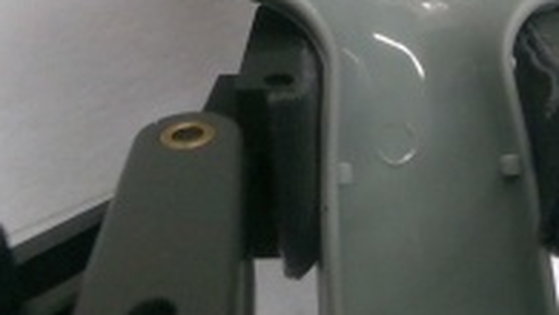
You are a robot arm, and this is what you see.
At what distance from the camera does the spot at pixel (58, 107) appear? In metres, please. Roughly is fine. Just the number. 0.17
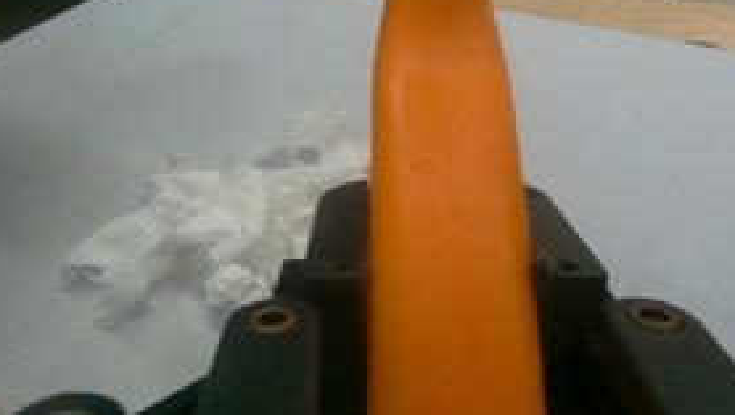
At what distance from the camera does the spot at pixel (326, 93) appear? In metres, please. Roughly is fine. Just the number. 0.38
